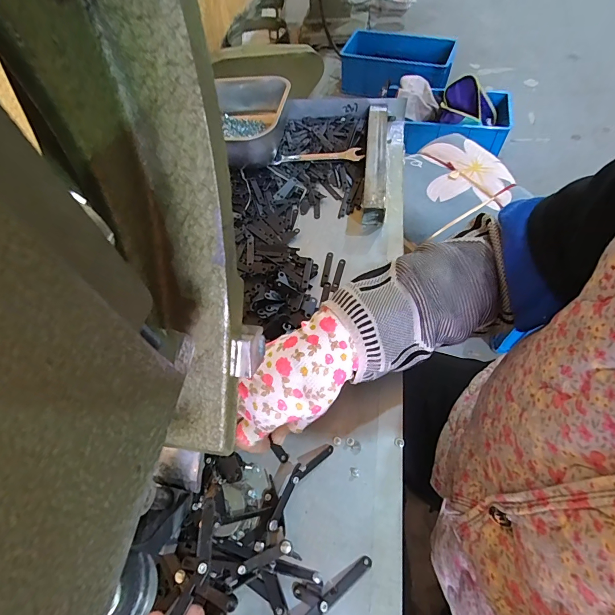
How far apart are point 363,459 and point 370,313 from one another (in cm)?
14.2

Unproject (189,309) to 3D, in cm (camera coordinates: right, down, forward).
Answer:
(-5.2, 0.1, 15.8)

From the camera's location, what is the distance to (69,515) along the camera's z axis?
0.269ft

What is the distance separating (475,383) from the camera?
1.552 ft

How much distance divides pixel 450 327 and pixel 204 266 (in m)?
0.246

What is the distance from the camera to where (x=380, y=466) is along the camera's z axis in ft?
1.078

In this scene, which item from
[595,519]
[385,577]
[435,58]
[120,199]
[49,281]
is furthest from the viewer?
[435,58]

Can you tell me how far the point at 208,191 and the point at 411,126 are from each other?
1.720 meters

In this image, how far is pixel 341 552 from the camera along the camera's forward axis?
296 millimetres

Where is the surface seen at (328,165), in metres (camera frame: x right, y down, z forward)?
(0.033, -0.218, 0.552)

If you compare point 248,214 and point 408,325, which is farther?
point 248,214

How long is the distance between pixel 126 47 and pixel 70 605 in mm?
153

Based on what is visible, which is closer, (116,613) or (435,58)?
(116,613)

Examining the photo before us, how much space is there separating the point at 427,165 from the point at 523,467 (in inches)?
32.88

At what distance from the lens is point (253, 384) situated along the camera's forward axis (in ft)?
0.962

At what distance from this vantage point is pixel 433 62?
184.1 cm

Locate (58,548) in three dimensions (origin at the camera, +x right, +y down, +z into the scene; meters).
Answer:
(-0.055, 0.054, 0.080)

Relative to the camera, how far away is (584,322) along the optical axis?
0.699 feet

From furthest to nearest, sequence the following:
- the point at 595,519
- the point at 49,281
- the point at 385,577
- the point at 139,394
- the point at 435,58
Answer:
the point at 435,58, the point at 385,577, the point at 595,519, the point at 139,394, the point at 49,281

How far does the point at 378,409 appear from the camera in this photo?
0.355 metres

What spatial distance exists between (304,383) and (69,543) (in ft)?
0.682

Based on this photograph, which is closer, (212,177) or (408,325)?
(212,177)

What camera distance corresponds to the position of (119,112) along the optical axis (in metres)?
0.120
